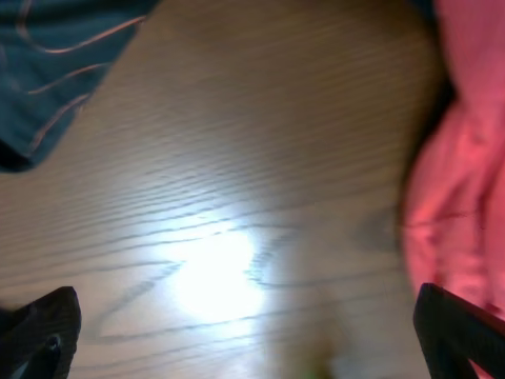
How far apart sideways are the gripper tips and the navy garment at x=14, y=57, and in what direction? In centimetres, please.
Answer: I'd say 14.0 cm to the left.
21 cm forward along the gripper axis — would that still leave it short of the navy garment at x=14, y=57? True or false?
Answer: False
Up-down offset from the TCP line to the navy garment at x=14, y=57, per the wrist camera? In centimetres, please.
Answer: Looks like 5.8 cm up.
